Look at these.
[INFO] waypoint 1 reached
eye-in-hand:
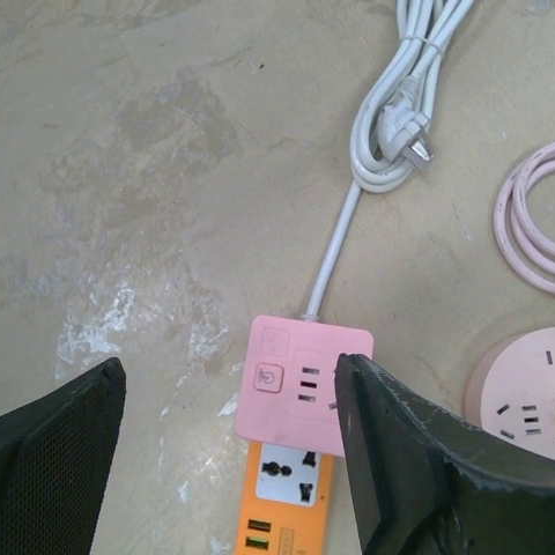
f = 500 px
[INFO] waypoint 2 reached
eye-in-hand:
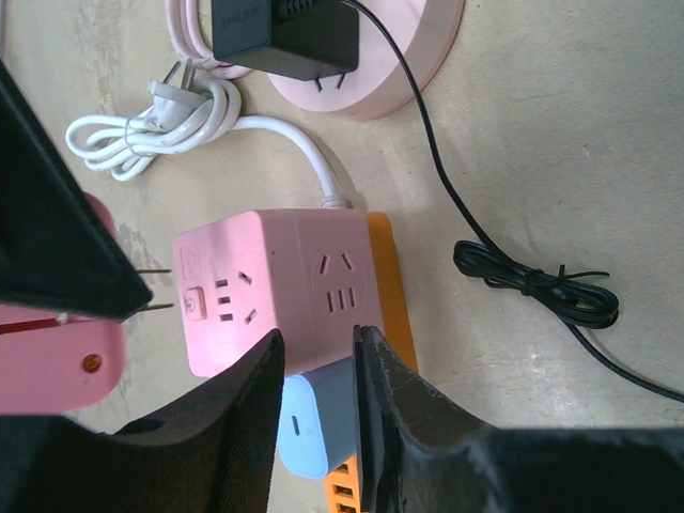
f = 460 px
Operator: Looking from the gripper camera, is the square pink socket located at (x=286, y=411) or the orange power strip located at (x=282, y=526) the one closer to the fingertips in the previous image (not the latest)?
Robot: square pink socket
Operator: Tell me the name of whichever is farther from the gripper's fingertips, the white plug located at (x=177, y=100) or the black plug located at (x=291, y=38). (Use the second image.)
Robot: white plug
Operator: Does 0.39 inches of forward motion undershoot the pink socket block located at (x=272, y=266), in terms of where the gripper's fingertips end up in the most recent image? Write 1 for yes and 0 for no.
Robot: 1
